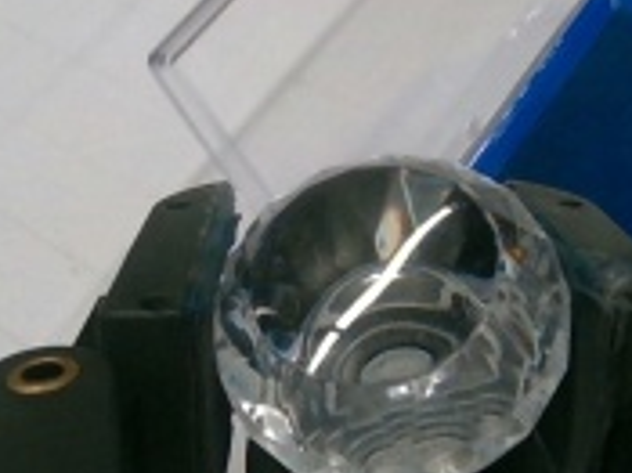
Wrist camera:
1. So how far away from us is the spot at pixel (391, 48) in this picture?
265 mm.
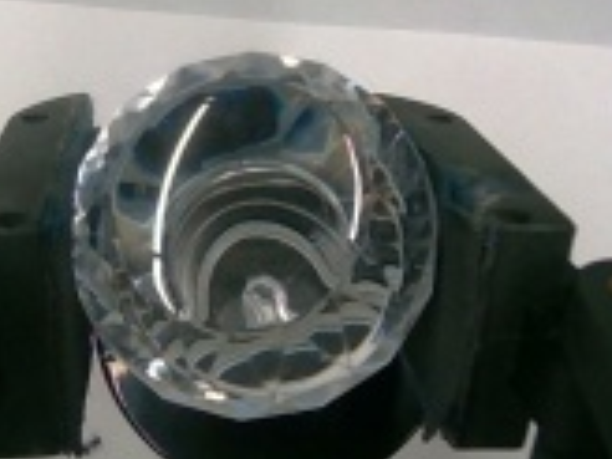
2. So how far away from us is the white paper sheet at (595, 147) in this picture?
144 mm.
